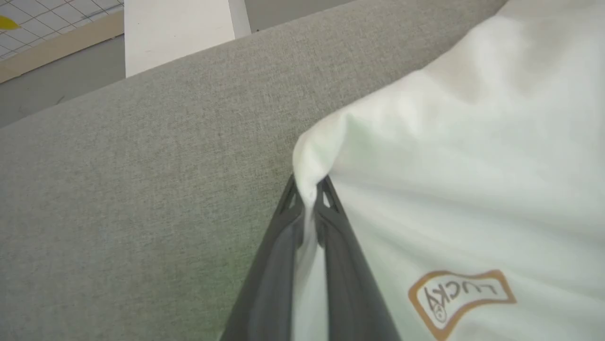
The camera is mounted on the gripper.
[request] Taking 30 cm as the threshold, is the spot at pixel column 194, row 257 beyond it from the camera? Yes or no?
[reply] no
[request] Taking 8.5 cm as the threshold, is the spot at pixel column 99, row 246 beyond it from the camera? Yes or no?
[reply] yes
[request] Taking 7.4 cm as the threshold, is the spot at pixel column 155, row 281 beyond it from the camera? Yes or no?
[reply] yes
[request] Taking 7.4 cm as the threshold, is the spot at pixel column 473, row 16 beyond it from the camera? Yes or no?
[reply] yes
[request] Taking 15 cm as the threshold, is the spot at pixel column 247, row 256 beyond it from the camera? Yes or no?
[reply] no
[request] Taking 7 cm as the threshold, is the spot at pixel column 222, row 148 beyond it from the camera? Yes or no?
[reply] yes
[request] Estimate, in the real 3D scene, the distance from the spot at pixel column 222, row 148 to the spot at pixel column 99, row 246. Answer in centimeters. Number only.
[reply] 9.6
[request] Estimate how far the spot at pixel column 190, row 292 lies from the spot at pixel column 247, row 256 in the physical scene. Answer in centimeters. Number only.
[reply] 3.7
